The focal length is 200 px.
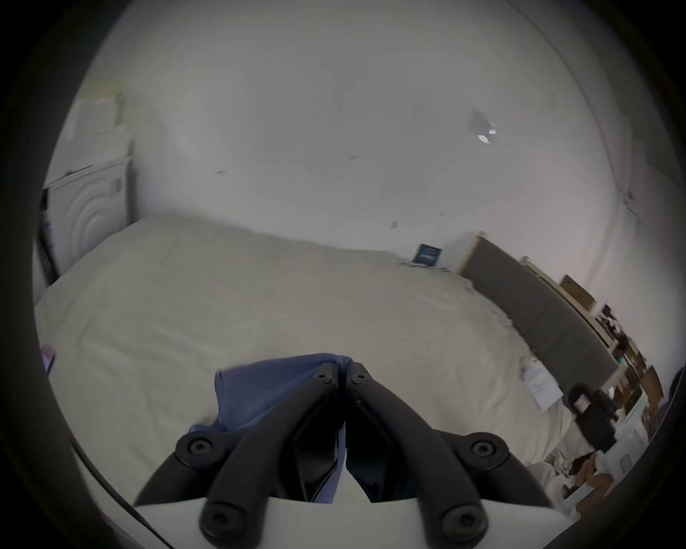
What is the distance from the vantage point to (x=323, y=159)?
608 mm

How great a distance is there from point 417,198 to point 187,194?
3.046 feet

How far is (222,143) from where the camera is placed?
0.535 m

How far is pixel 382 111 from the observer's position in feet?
1.661

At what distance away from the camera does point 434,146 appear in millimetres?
583

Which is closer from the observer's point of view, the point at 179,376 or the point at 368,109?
the point at 179,376

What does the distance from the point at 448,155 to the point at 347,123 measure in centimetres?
38.3

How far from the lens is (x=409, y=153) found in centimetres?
59.7

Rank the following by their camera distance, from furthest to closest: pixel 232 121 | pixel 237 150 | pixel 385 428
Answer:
pixel 237 150 → pixel 232 121 → pixel 385 428

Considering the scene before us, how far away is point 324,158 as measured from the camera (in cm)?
60.7

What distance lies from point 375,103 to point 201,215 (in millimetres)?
780

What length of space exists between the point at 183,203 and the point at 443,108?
106.3cm

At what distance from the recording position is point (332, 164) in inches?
24.42

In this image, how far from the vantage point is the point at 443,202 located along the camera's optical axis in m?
0.726

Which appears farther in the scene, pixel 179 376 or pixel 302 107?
pixel 302 107

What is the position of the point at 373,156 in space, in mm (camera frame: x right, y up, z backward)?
(100, 397, -605)

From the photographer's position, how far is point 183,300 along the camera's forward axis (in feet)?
1.508

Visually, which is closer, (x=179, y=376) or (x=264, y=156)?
(x=179, y=376)

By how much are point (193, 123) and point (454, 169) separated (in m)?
0.978

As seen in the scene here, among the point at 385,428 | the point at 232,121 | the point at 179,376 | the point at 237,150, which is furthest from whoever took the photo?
the point at 237,150

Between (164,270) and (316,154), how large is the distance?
0.641 meters

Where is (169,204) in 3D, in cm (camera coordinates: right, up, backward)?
(-75.7, 30.6, -64.4)

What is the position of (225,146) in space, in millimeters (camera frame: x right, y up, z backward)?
(-411, 450, -547)
